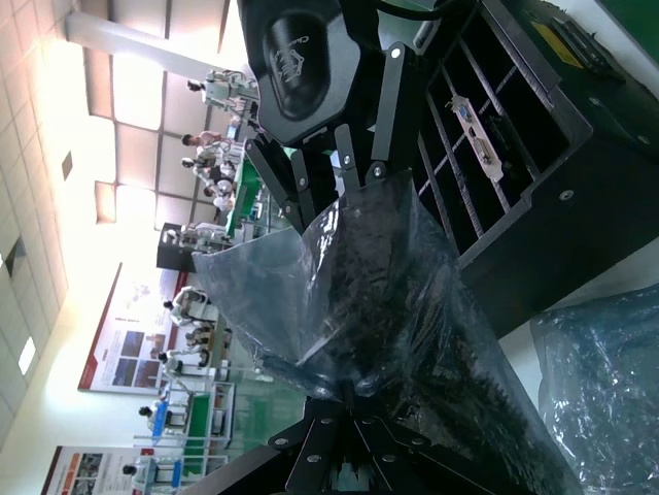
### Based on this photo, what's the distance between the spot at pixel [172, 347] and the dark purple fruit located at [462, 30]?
I can't find the dark purple fruit in this picture.

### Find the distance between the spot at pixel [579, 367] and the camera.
Somewhere near 0.4 m.

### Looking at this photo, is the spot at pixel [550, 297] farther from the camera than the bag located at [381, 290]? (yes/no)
Yes

